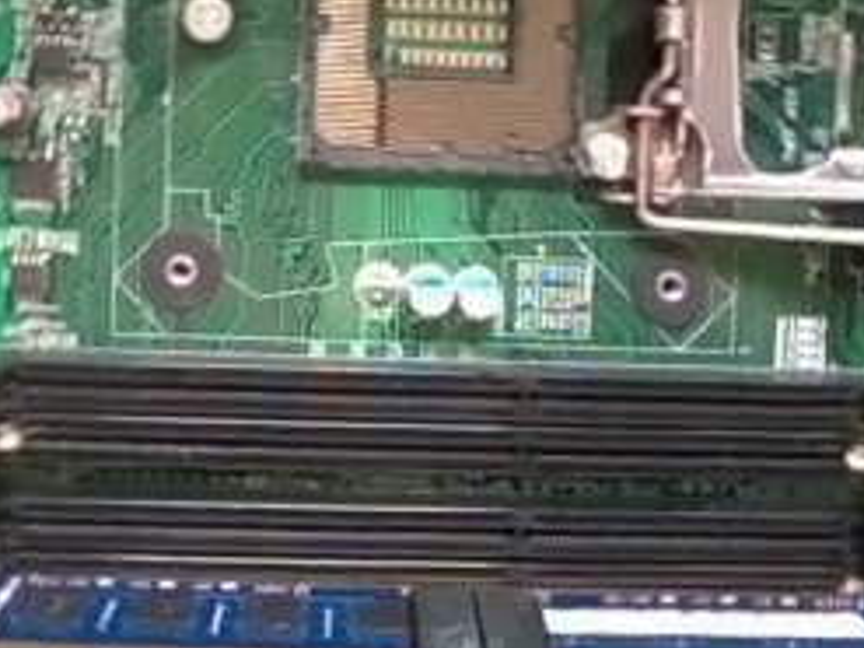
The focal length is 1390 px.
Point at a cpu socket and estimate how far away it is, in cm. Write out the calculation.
Location: (445, 33)
Endpoints: (309, 27), (575, 37)
Apparent span = sqrt((575 - 309)^2 + (37 - 27)^2) = 266 px
Physical span: about 4.0 cm
Depth = focal length * physical span / apparent span = 1390 * 4.0 / 266 = 20.9 cm
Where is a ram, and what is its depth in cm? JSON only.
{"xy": [236, 618], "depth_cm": 19.6}
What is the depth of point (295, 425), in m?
0.207
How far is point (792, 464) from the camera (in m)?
0.211
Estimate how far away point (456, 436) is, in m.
0.208
